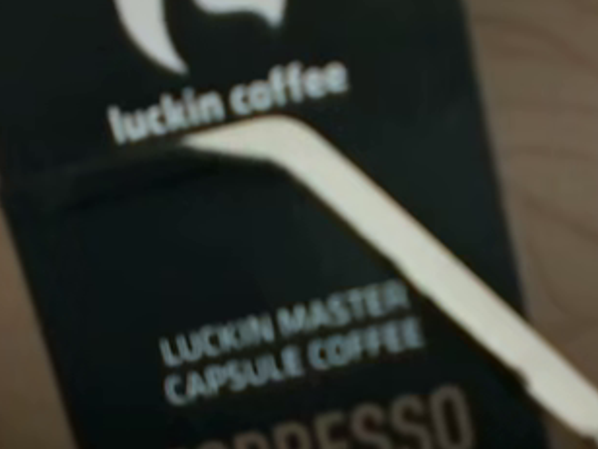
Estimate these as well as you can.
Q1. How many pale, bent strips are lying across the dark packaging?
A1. Just one

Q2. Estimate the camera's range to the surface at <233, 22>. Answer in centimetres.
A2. 8.1

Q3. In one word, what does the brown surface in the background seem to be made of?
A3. Wood

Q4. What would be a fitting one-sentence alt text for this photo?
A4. A blurry close-up of a dark luckin coffee capsule package with a pale, bent strip across it.

